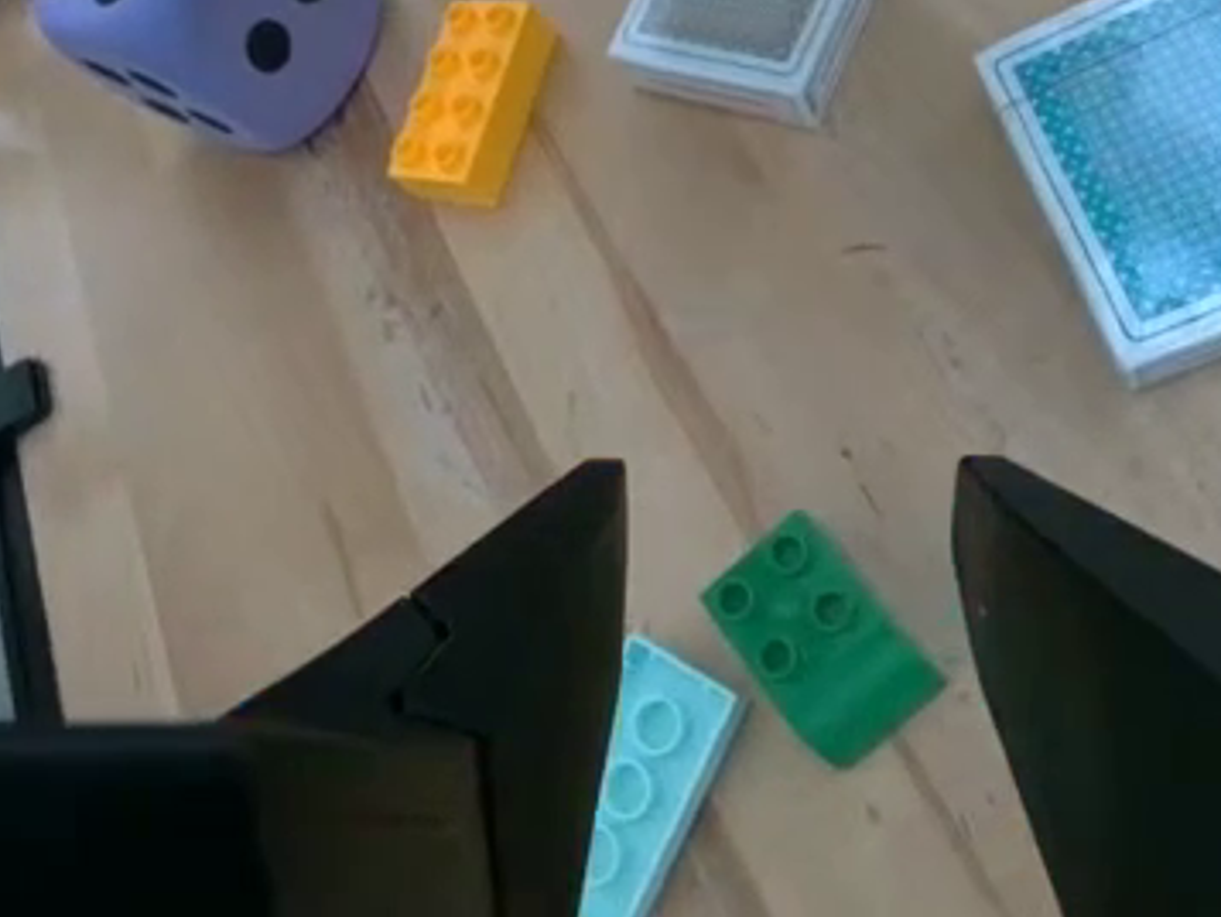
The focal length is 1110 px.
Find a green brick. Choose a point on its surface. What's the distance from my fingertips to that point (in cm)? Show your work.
Where the fingertips would meet: at (788, 500), depth ≈ 10.9 cm
Green brick: at (822, 631), depth ≈ 24.1 cm
Forward = object depth − fingertip depth = 24.1 − 10.9 = 13.2 cm
Right of the fingertips ≈ 2.0 cm
Down from the fingertips ≈ 5.1 cm
Straight-line distance = √(forward² + right² + down²) = √(13.2² + 2.0² + 5.1²) = 14.3 cm
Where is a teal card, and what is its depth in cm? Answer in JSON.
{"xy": [1209, 152], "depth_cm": 24.6}
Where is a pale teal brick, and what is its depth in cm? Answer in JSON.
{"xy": [661, 751], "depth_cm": 25.3}
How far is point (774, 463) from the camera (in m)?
0.281
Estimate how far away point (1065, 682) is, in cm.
8.1
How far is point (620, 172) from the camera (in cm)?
33.3
